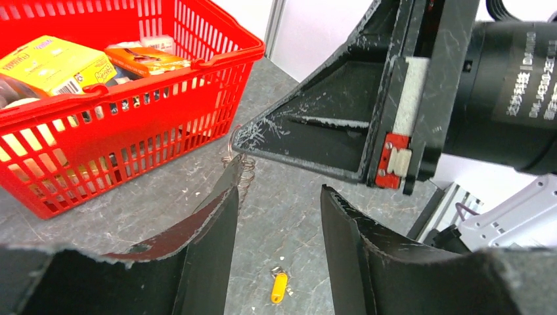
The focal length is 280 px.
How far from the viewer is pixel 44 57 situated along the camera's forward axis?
43.8cm

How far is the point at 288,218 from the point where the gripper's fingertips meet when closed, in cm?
43.3

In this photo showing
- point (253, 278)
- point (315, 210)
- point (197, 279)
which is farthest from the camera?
point (315, 210)

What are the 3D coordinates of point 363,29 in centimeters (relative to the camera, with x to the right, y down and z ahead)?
(3.6, -5.7, 12.6)

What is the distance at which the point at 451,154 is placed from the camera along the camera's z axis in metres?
0.127

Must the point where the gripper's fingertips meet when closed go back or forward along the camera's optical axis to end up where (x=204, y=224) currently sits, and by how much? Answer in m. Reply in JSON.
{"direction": "back", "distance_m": 0.055}

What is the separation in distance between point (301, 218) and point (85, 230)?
378 millimetres

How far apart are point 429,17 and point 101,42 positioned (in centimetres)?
66.5

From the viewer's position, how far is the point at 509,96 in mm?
97

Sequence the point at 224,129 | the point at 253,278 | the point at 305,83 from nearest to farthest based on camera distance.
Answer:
1. the point at 305,83
2. the point at 253,278
3. the point at 224,129

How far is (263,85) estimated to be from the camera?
2.800 feet

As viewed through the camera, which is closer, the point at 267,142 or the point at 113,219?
the point at 267,142

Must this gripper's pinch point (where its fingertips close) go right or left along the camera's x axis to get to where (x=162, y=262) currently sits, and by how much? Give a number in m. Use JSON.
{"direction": "left", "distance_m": 0.023}

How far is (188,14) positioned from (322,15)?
15.53 inches

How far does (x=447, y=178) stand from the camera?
0.790m

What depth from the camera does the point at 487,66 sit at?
100mm

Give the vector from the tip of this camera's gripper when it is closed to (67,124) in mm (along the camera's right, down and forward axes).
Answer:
(-265, -61, 199)

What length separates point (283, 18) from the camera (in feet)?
2.996

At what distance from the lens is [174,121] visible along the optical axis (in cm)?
49.2

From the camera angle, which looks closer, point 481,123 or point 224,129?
point 481,123

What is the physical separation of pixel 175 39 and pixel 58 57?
0.286 meters

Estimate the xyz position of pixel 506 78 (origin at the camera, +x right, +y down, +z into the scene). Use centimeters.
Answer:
(7.7, -2.8, 9.7)

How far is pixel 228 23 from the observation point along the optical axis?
1.797 ft

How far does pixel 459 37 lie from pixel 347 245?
0.079 meters

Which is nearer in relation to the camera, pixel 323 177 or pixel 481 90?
pixel 481 90

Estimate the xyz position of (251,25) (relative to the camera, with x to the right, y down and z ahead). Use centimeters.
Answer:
(-9.9, -41.5, 88.2)

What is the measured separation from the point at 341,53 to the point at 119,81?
1.784 ft
